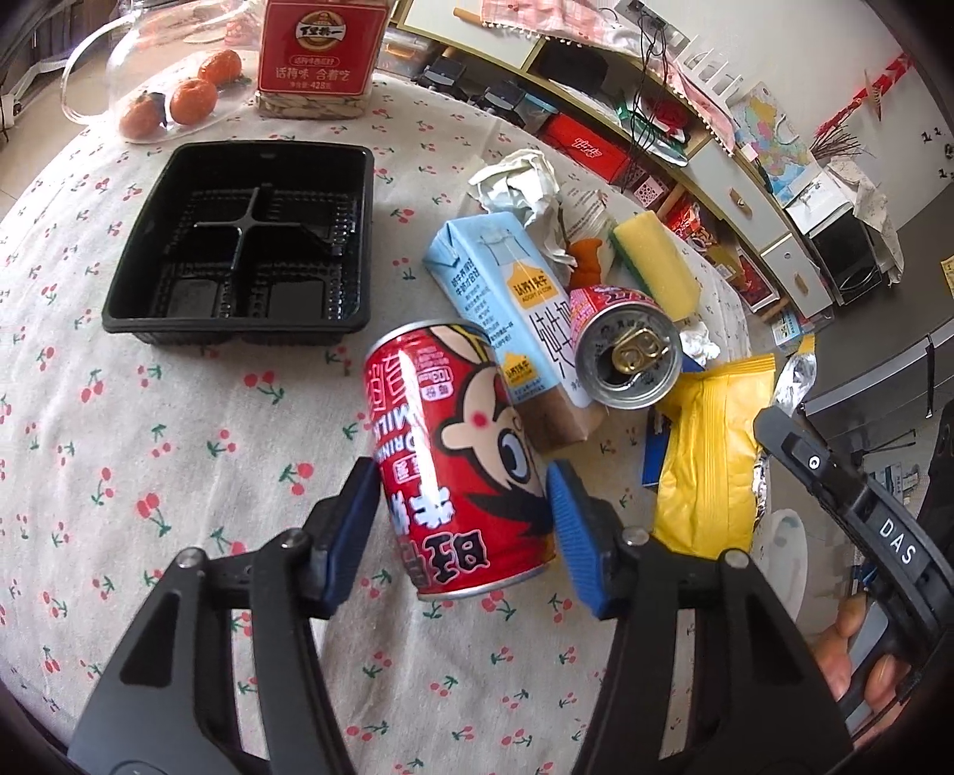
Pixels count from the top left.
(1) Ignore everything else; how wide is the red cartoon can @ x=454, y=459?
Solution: 4.6 cm.
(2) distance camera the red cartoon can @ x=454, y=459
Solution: 9.9 cm.
